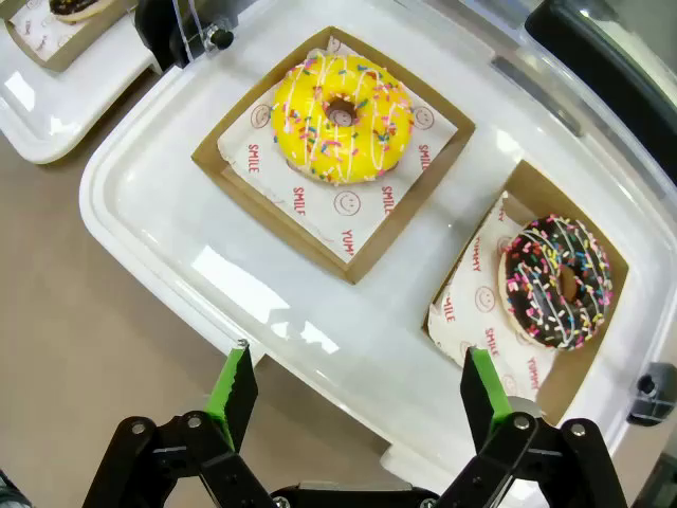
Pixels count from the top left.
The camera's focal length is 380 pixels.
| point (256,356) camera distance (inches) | 8.8 |
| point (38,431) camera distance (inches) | 8.5 |
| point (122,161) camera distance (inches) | 9.3 |
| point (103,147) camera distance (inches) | 8.9 |
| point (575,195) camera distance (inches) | 11.1 |
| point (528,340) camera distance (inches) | 9.8 |
